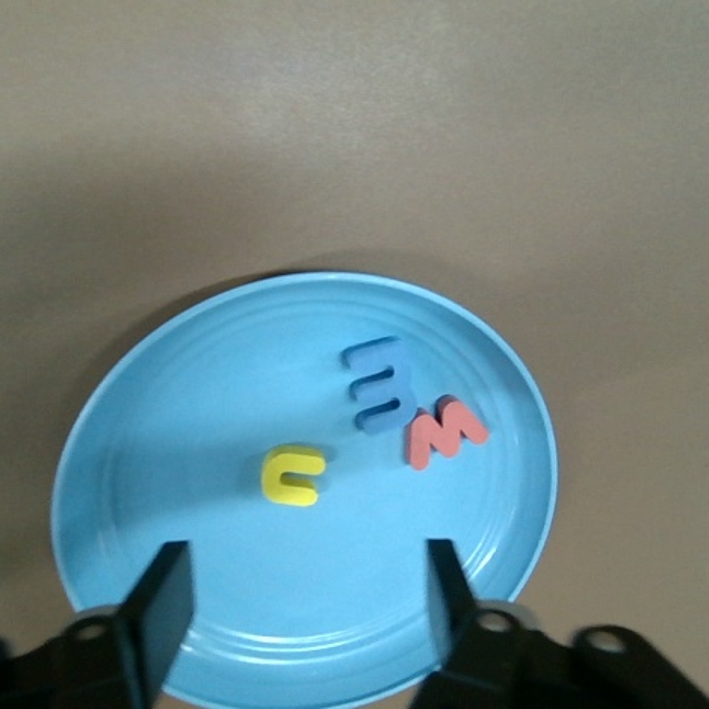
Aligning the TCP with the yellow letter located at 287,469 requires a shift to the left.
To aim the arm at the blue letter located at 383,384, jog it 2.5 centimetres right and 3.7 centimetres up.
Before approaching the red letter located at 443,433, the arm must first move 5.1 centimetres right and 1.6 centimetres up.
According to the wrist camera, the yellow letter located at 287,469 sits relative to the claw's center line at 0.4 centimetres up.
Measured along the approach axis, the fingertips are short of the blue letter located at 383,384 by 7.6 centimetres.
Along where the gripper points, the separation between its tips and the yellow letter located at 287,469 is 6.9 centimetres.
